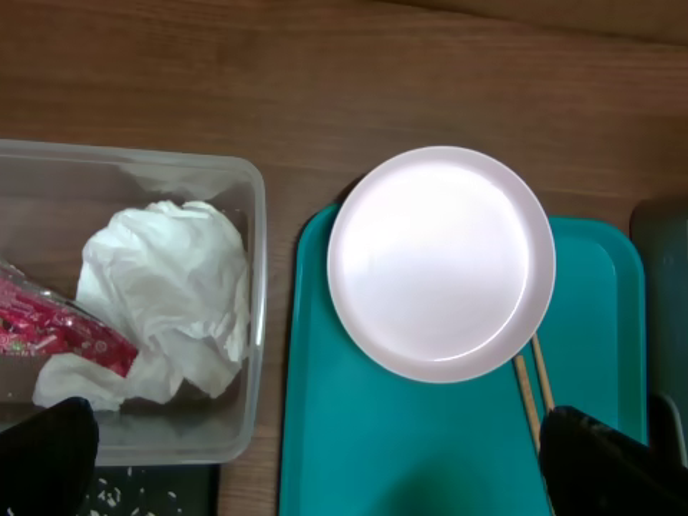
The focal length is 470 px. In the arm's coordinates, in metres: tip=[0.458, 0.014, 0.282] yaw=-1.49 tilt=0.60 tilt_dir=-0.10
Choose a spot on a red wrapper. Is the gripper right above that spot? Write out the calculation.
Red wrapper: pixel (15, 320)
Going straight down, the gripper lands at: (274, 348)
Gap right in the image: about -0.183 m
Gap up in the image: about 0.020 m
Image right, in the arm's axes = (cos(yaw), sin(yaw)) = (cos(-1.49), sin(-1.49)) = (0.081, -0.997)
Image up, in the arm's axes = (-sin(yaw), cos(yaw)) = (0.997, 0.081)
Move = gap right * image right + gap up * image up = -0.183 * (0.081, -0.997) + 0.020 * (0.997, 0.081) = (0.005, 0.184) m
Target = tip + move = (0.458, 0.014) + (0.005, 0.184) = (0.463, 0.198) m
Length of the move = sqrt(0.005^2 + 0.184^2) = 0.184 m
Lined up (within 0.02 m)? 0.184 >= 0.02, so no
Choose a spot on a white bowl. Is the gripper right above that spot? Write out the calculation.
White bowl: pixel (442, 248)
Going straight down, the gripper lands at: (274, 348)
Gap right in the image: about 0.137 m
Gap up in the image: about 0.084 m
Image right, in the arm's axes = (cos(yaw), sin(yaw)) = (cos(-1.49), sin(-1.49)) = (0.081, -0.997)
Image up, in the arm's axes = (-sin(yaw), cos(yaw)) = (0.997, 0.081)
Move = gap right * image right + gap up * image up = 0.137 * (0.081, -0.997) + 0.084 * (0.997, 0.081) = (0.095, -0.130) m
Target = tip + move = (0.458, 0.014) + (0.095, -0.130) = (0.553, -0.116) m
Length of the move = sqrt(0.095^2 + (-0.130)^2) = 0.161 m
Lined up (within 0.02 m)? 0.161 >= 0.02, so no
